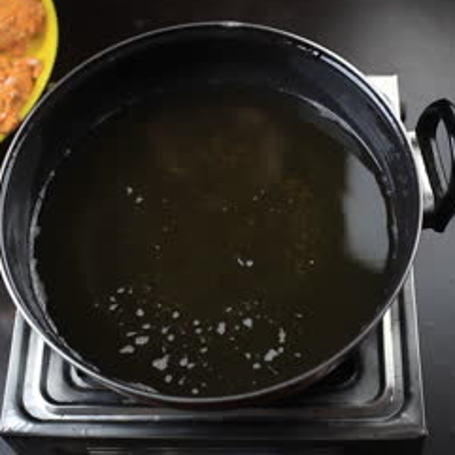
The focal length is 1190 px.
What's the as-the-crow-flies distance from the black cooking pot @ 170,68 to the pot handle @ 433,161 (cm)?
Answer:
Approximately 21.0 cm
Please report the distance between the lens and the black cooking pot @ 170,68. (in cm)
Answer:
Approximately 89.4 cm
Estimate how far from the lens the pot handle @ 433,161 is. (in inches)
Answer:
Approximately 32.9 in
